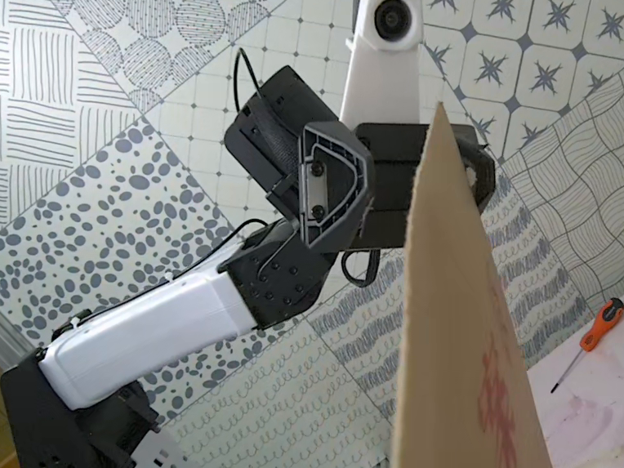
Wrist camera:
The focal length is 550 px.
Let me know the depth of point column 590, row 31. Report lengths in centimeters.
70.2 centimeters
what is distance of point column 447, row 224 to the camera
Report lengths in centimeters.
13.4 centimeters
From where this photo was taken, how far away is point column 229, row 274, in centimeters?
42.4 centimeters
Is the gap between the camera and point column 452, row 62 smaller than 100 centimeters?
yes
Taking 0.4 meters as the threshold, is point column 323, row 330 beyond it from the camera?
yes
